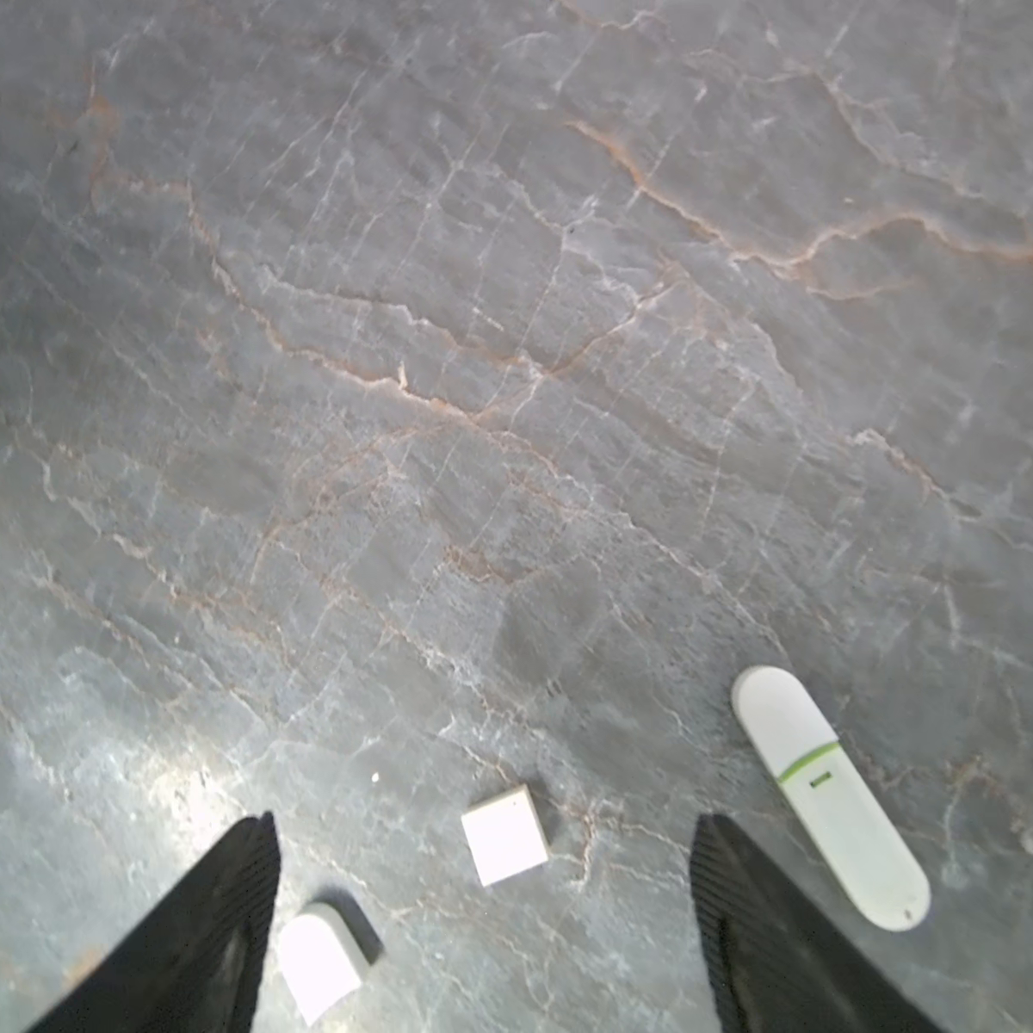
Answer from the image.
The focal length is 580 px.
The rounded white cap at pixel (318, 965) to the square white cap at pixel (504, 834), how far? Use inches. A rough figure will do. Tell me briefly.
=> Estimated: 2 inches.
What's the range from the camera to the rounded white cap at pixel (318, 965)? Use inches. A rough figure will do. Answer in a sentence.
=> That's 6 inches.
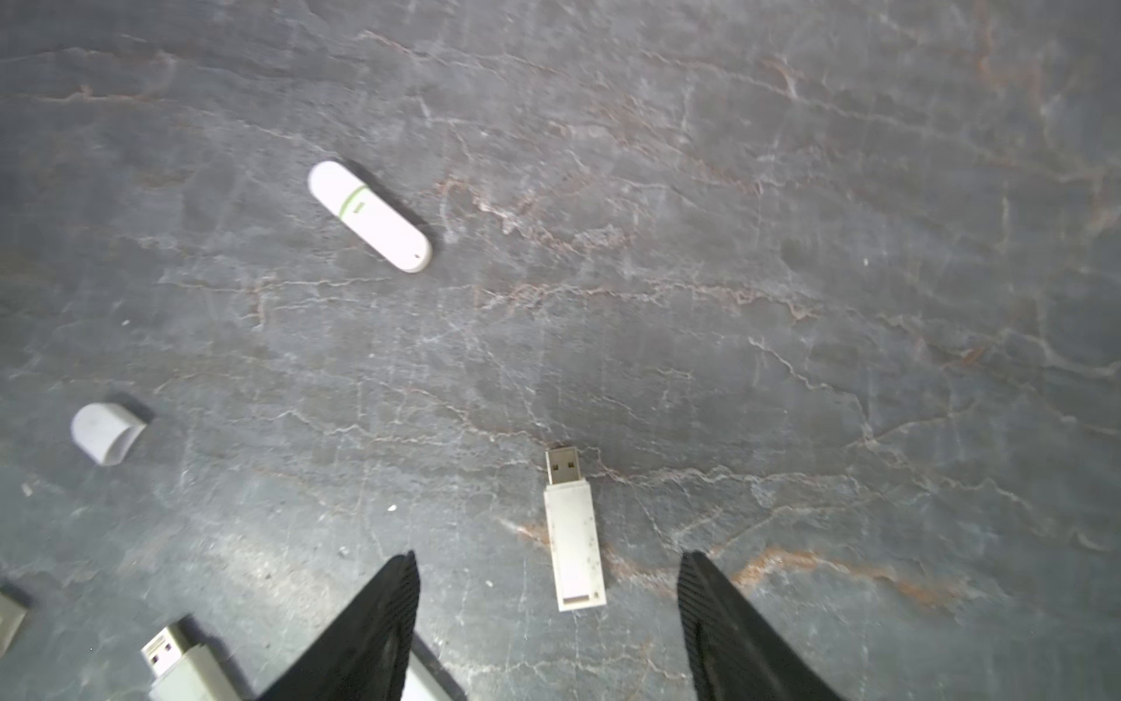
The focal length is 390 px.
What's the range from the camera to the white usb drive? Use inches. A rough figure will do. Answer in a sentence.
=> That's 6 inches.
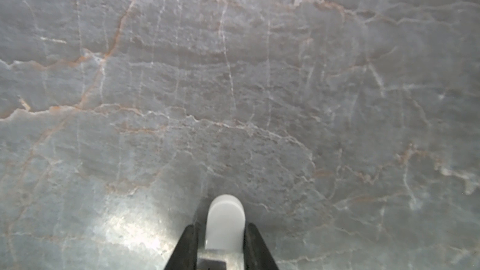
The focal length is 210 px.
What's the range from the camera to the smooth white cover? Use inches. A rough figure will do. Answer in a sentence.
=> That's 4 inches.
